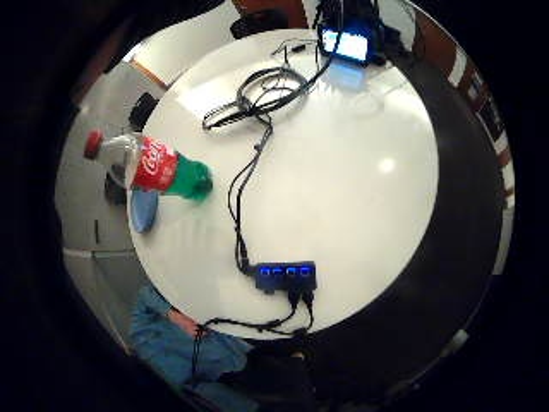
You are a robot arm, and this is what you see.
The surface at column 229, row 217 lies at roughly 213 mm from the camera.
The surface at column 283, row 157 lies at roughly 202 mm from the camera.
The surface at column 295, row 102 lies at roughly 213 mm from the camera.
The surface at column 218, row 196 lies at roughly 226 mm from the camera.
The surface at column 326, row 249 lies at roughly 163 mm from the camera.
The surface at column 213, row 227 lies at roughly 218 mm from the camera.
